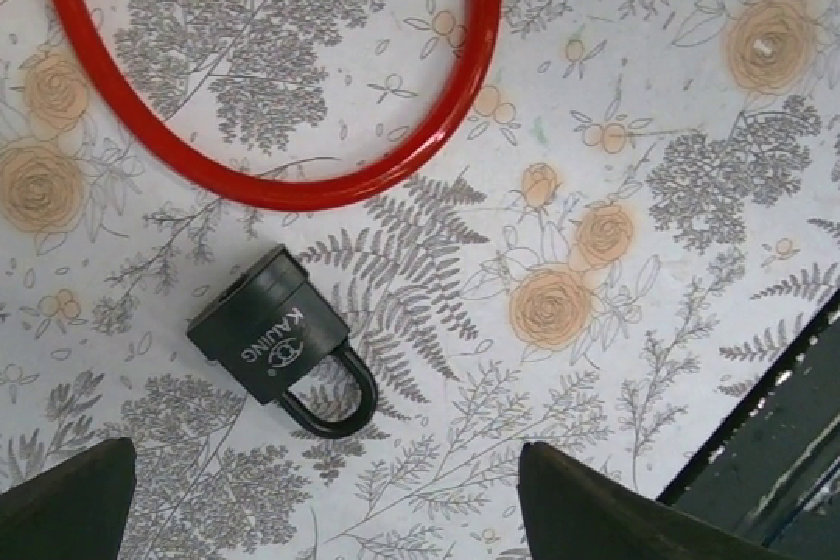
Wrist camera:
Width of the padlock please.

5.1 cm

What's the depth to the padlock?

28.3 cm

